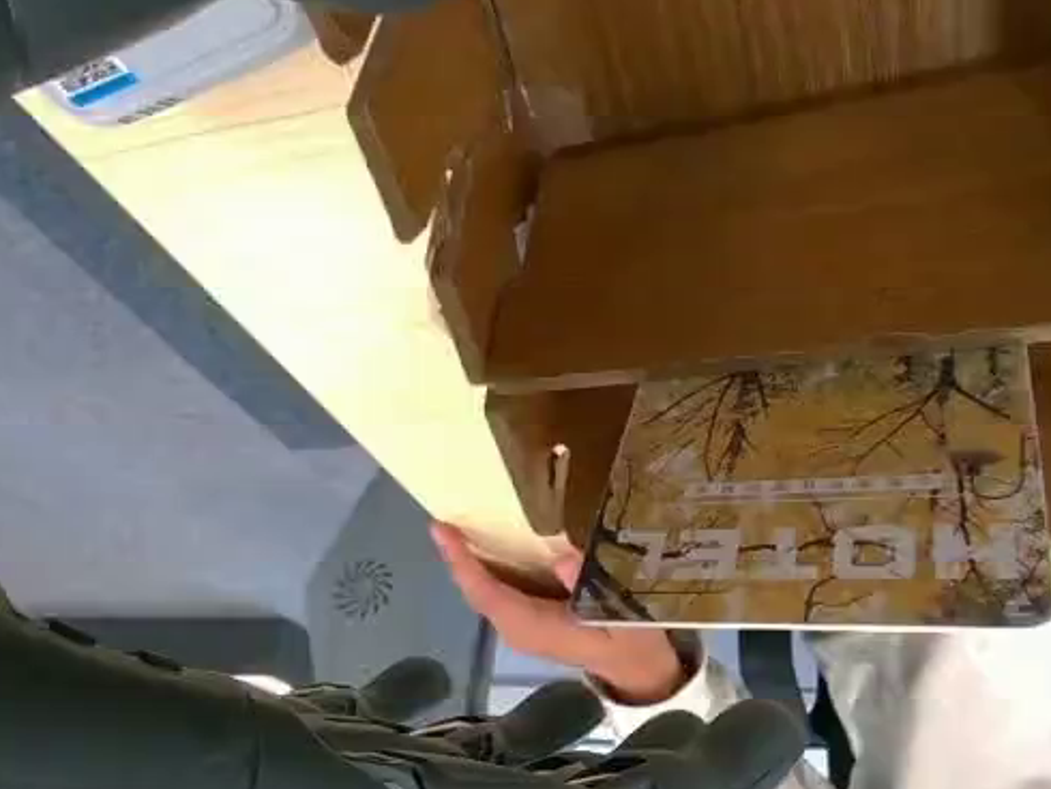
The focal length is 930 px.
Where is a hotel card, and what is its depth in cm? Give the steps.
Position in the image: (820, 481)
Edges: (605, 482), (1043, 482)
Span in pixels = 1043 - 605 = 438 px
True span ≈ 5.4 cm
Distance = focal length * true span / span in pixels = 930 * 5.4 / 438 = 11.5 cm
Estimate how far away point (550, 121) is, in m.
0.170
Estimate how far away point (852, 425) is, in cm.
12.2
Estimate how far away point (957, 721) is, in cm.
80.8
